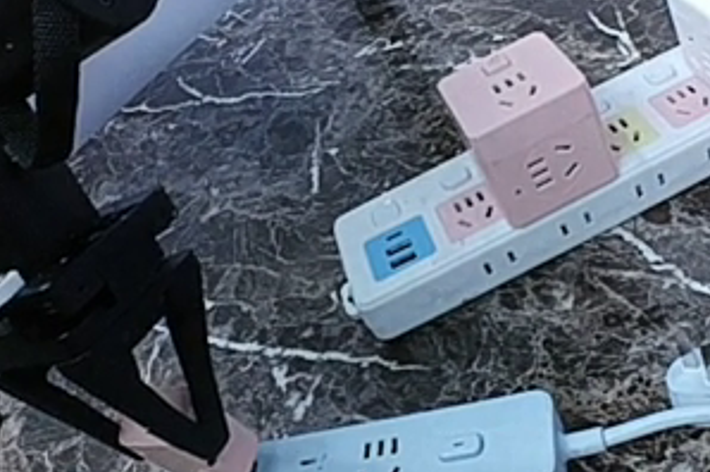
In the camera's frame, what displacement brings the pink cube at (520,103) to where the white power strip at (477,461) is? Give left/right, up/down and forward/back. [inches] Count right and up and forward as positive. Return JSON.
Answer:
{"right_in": -0.9, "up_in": -5.8, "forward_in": -1.6}
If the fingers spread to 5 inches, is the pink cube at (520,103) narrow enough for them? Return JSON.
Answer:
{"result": true}
